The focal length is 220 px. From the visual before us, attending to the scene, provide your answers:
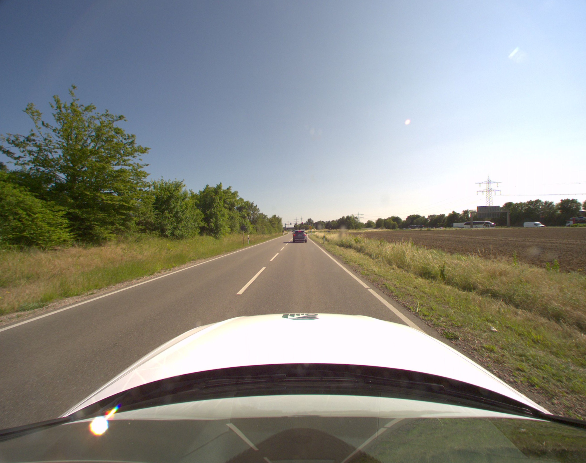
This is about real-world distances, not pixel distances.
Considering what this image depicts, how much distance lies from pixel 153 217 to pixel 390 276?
16.1 m

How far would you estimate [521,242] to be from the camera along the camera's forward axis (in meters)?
20.3

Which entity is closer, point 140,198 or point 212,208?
point 140,198

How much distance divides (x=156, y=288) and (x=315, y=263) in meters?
6.32

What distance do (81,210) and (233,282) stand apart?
8807mm

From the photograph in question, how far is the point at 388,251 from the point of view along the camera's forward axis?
36.7ft

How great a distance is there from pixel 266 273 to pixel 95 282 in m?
5.14

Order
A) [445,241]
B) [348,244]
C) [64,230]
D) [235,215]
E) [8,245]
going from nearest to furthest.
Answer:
1. [8,245]
2. [64,230]
3. [348,244]
4. [445,241]
5. [235,215]

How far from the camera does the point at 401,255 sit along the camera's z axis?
9.64 metres

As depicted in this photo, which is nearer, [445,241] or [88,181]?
[88,181]

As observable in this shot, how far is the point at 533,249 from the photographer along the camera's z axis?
14.7 metres

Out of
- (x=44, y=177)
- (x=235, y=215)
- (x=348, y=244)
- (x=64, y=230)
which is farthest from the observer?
(x=235, y=215)

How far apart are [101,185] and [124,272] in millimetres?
6638

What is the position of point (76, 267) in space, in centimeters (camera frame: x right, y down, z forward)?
(-822, 136, 818)

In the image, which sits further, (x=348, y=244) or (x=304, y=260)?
(x=348, y=244)

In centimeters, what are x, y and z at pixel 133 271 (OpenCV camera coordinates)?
(-592, 148, 791)

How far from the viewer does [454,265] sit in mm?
6693

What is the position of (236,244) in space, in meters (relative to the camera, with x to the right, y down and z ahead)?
(-6.07, 1.39, 21.86)

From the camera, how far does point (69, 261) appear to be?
824 cm

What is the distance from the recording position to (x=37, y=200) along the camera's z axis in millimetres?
8219

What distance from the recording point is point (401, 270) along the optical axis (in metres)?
8.47

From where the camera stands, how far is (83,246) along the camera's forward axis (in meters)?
10.2

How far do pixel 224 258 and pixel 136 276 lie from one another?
5.12 metres
